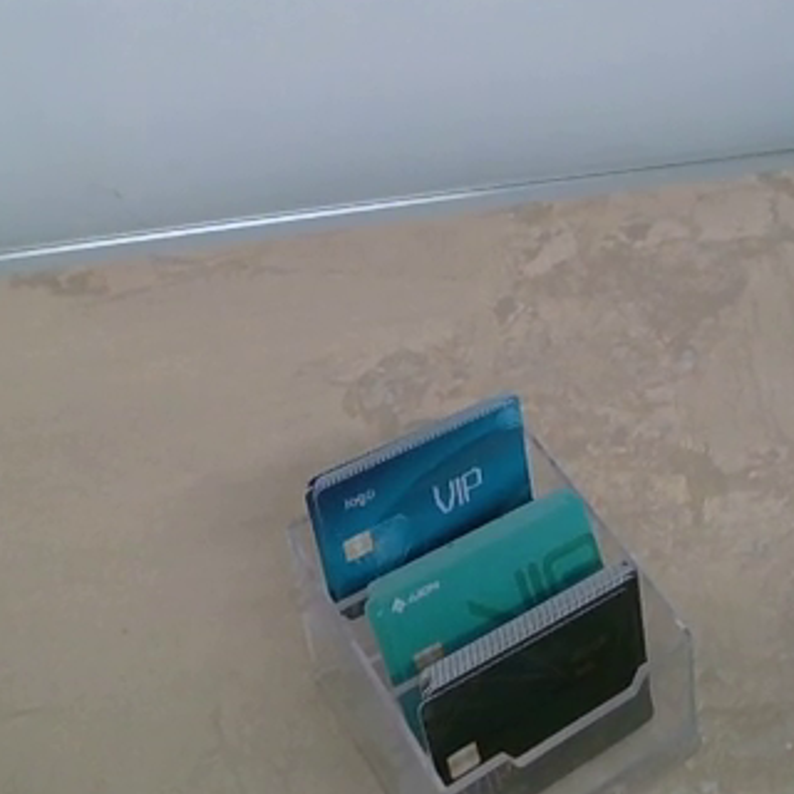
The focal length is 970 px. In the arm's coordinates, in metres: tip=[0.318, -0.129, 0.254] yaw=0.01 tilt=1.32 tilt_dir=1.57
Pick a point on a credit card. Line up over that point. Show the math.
Credit card: at (415, 492)
Where the gripper would land: below the picture
Offset right in the picture ≈ 0.017 m
Offset up in the picture ≈ 0.184 m
Picture right, in the arm's axes = (cos(yaw), sin(yaw)) = (cos(0.01), sin(0.01)) = (1.000, 0.010)
Picture up, in the arm's axes = (-sin(yaw), cos(yaw)) = (-0.010, 1.000)
Move = offset right × picture right + offset up × picture up = 0.017 × (1.000, 0.010) + 0.184 × (-0.010, 1.000) = (0.015, 0.184) m
Target = tip + move = (0.318, -0.129) + (0.015, 0.184) = (0.333, 0.055) m
Distance to move = √(0.015² + 0.184²) = 0.185 m
Lined up to begin with (within 0.02 m)? 0.185 ≥ 0.02, so no
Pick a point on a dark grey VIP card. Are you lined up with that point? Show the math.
Dark grey VIP card: at (564, 658)
Where the gripper would land: below the picture
Offset right in the picture ≈ 0.065 m
Offset up in the picture ≈ 0.131 m
Picture right, in the arm's axes = (cos(yaw), sin(yaw)) = (cos(0.01), sin(0.01)) = (1.000, 0.010)
Picture up, in the arm's axes = (-sin(yaw), cos(yaw)) = (-0.010, 1.000)
Move = offset right × picture right + offset up × picture up = 0.065 × (1.000, 0.010) + 0.131 × (-0.010, 1.000) = (0.064, 0.132) m
Target = tip + move = (0.318, -0.129) + (0.064, 0.132) = (0.382, 0.003) m
Distance to move = √(0.064² + 0.132²) = 0.147 m
Lined up (within 0.02 m)? 0.147 ≥ 0.02, so no
